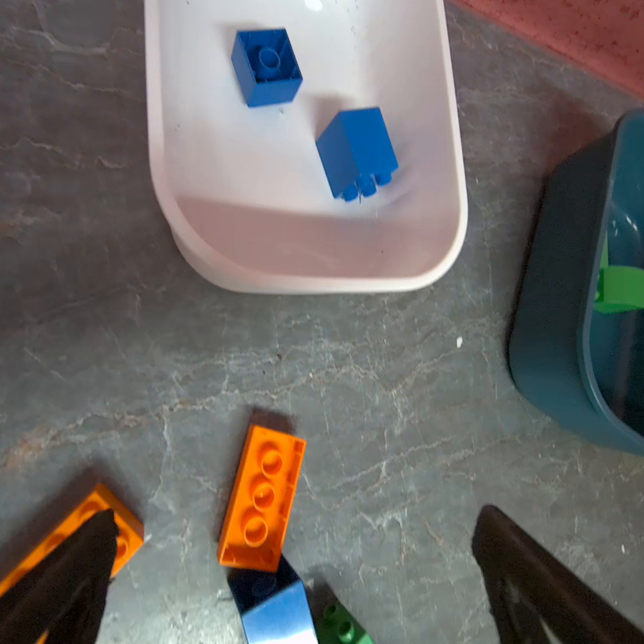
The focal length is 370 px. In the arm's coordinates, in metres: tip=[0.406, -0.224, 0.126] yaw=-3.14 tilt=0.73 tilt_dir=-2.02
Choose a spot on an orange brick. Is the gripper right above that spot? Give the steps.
Orange brick: pixel (272, 454)
Spot straight below the gripper: (215, 457)
Gap right in the image ≈ 0.029 m
Gap up in the image ≈ 0.001 m
Image right, in the arm's axes = (cos(yaw), sin(yaw)) = (cos(-3.14), sin(-3.14)) = (-1.000, -0.002)
Image up, in the arm's axes = (-sin(yaw), cos(yaw)) = (0.002, -1.000)
Move = gap right * image right + gap up * image up = 0.029 * (-1.000, -0.002) + 0.001 * (0.002, -1.000) = (-0.029, -0.001) m
Goal = tip + move = (0.406, -0.224) + (-0.029, -0.001) = (0.377, -0.225) m
Length of the move = sqrt((-0.029)^2 + (-0.001)^2) = 0.029 m
Lined up (within 0.02 m)? 0.029 >= 0.02, so no
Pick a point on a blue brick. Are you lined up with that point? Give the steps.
Blue brick: pixel (272, 603)
Spot straight below the gripper: (215, 457)
Gap right in the image ≈ 0.023 m
Gap up in the image ≈ -0.058 m
Image right, in the arm's axes = (cos(yaw), sin(yaw)) = (cos(-3.14), sin(-3.14)) = (-1.000, -0.002)
Image up, in the arm's axes = (-sin(yaw), cos(yaw)) = (0.002, -1.000)
Move = gap right * image right + gap up * image up = 0.023 * (-1.000, -0.002) + (-0.058) * (0.002, -1.000) = (-0.023, 0.058) m
Goal = tip + move = (0.406, -0.224) + (-0.023, 0.058) = (0.383, -0.166) m
Length of the move = sqrt((-0.023)^2 + 0.058^2) = 0.062 m
Lined up (within 0.02 m)? 0.062 >= 0.02, so no
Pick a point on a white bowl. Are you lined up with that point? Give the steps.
White bowl: pixel (265, 232)
Spot straight below the gripper: (215, 457)
Gap right in the image ≈ 0.024 m
Gap up in the image ≈ 0.123 m
Image right, in the arm's axes = (cos(yaw), sin(yaw)) = (cos(-3.14), sin(-3.14)) = (-1.000, -0.002)
Image up, in the arm's axes = (-sin(yaw), cos(yaw)) = (0.002, -1.000)
Move = gap right * image right + gap up * image up = 0.024 * (-1.000, -0.002) + 0.123 * (0.002, -1.000) = (-0.024, -0.123) m
Goal = tip + move = (0.406, -0.224) + (-0.024, -0.123) = (0.382, -0.347) m
Length of the move = sqrt((-0.024)^2 + (-0.123)^2) = 0.125 m
Lined up (within 0.02 m)? 0.125 >= 0.02, so no
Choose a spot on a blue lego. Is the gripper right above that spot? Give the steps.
Blue lego: pixel (355, 146)
Spot straight below the gripper: (215, 457)
Gap right in the image ≈ 0.069 m
Gap up in the image ≈ 0.167 m
Image right, in the arm's axes = (cos(yaw), sin(yaw)) = (cos(-3.14), sin(-3.14)) = (-1.000, -0.002)
Image up, in the arm's axes = (-sin(yaw), cos(yaw)) = (0.002, -1.000)
Move = gap right * image right + gap up * image up = 0.069 * (-1.000, -0.002) + 0.167 * (0.002, -1.000) = (-0.069, -0.167) m
Goal = tip + move = (0.406, -0.224) + (-0.069, -0.167) = (0.337, -0.391) m
Length of the move = sqrt((-0.069)^2 + (-0.167)^2) = 0.181 m
Lined up (within 0.02 m)? 0.181 >= 0.02, so no
